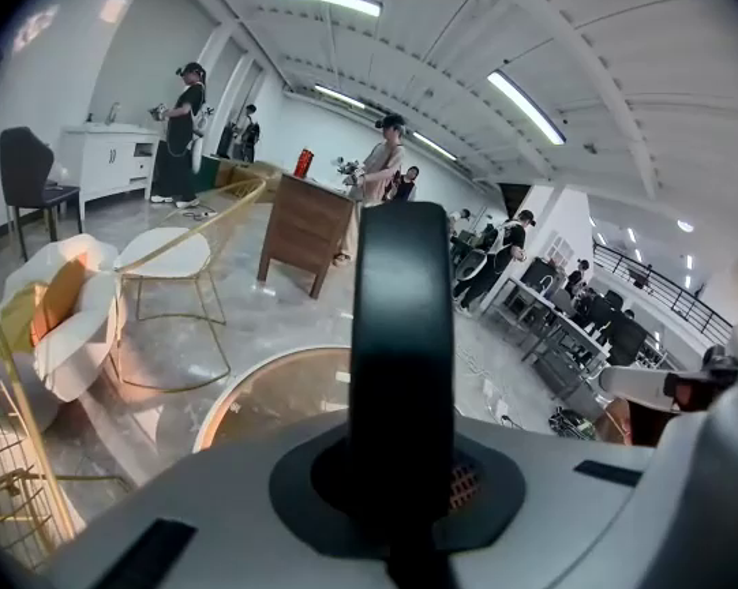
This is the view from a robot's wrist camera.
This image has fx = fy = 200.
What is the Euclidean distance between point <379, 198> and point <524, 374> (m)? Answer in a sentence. The Euclidean distance from point <379, 198> to point <524, 374> measures 2.4 meters.
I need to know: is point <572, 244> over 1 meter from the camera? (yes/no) Yes
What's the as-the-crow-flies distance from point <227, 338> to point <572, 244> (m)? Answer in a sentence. Point <227, 338> and point <572, 244> sit about 5.7 meters from each other.
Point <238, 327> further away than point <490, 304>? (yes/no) No
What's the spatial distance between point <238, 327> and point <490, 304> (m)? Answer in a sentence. The estimated distance from point <490, 304> to point <238, 327> is 3.3 meters.
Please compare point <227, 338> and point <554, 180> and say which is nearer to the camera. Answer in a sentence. Comparing point <227, 338> and point <554, 180>, the smaller distance from the camera belongs to point <227, 338>.
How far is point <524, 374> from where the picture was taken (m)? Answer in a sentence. Point <524, 374> lies at roughly 1.8 meters from the camera.
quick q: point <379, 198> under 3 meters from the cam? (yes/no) Yes
